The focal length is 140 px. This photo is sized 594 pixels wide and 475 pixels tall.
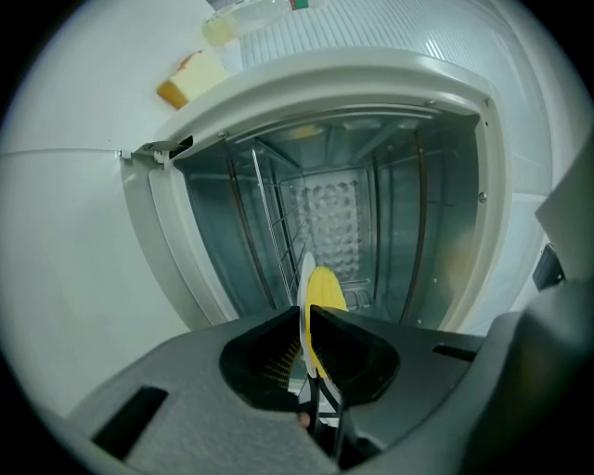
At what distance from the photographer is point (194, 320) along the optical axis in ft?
0.346

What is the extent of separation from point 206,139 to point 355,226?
0.307 meters

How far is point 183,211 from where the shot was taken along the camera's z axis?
9.0 cm

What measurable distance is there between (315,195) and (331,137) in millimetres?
196

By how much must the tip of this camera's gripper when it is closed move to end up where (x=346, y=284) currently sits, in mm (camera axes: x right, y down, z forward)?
(116, 76, 251)

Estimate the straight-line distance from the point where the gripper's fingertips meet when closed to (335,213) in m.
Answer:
0.235

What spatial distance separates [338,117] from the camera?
0.224ft

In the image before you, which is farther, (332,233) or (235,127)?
(332,233)

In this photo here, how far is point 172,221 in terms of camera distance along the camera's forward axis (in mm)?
87

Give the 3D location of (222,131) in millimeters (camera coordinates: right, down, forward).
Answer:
(-46, -62, 64)

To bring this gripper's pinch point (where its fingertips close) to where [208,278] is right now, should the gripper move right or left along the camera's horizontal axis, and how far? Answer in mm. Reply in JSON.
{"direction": "left", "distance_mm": 90}

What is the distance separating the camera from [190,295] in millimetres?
106

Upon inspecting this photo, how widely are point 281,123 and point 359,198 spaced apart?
0.252 metres

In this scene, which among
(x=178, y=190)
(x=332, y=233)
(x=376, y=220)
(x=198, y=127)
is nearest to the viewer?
(x=198, y=127)

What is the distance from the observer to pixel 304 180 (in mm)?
284

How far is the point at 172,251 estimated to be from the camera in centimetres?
9.1

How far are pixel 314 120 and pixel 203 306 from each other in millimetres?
180

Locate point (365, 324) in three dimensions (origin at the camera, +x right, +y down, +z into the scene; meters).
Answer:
(0.035, 0.048, 0.066)

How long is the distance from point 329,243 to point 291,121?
29.3 cm

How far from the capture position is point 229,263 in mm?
129

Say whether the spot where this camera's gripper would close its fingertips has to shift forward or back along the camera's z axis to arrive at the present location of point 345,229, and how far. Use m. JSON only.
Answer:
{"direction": "forward", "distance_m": 0.208}

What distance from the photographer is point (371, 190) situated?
25.7 centimetres

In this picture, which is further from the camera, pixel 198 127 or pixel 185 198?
pixel 185 198

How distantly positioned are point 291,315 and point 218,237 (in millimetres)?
93

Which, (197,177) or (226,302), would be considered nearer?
(197,177)

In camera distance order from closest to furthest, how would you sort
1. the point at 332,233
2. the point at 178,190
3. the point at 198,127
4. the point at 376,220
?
the point at 198,127
the point at 178,190
the point at 376,220
the point at 332,233

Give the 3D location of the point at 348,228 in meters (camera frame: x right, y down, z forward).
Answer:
(0.110, -0.020, 0.315)
